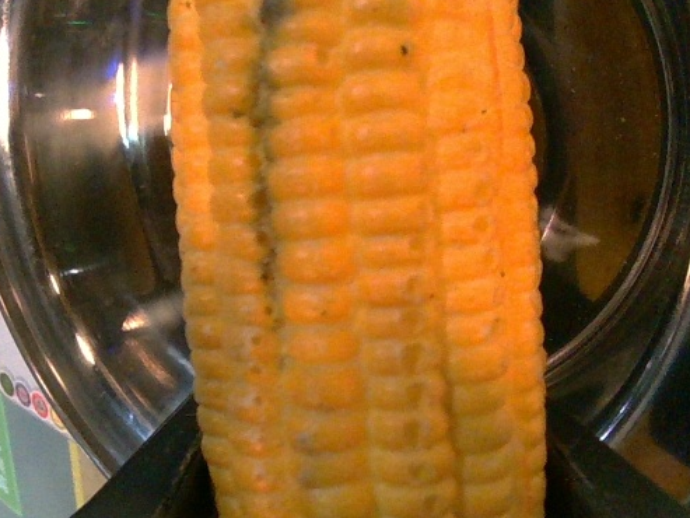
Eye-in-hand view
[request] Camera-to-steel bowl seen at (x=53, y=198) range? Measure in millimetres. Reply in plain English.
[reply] Its depth is about 201 mm.
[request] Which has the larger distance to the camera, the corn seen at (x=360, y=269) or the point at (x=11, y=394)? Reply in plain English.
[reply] the point at (x=11, y=394)
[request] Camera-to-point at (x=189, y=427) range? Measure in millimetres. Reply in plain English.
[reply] It's about 73 mm away.
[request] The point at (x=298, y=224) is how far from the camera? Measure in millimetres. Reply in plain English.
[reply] 62 mm, roughly.
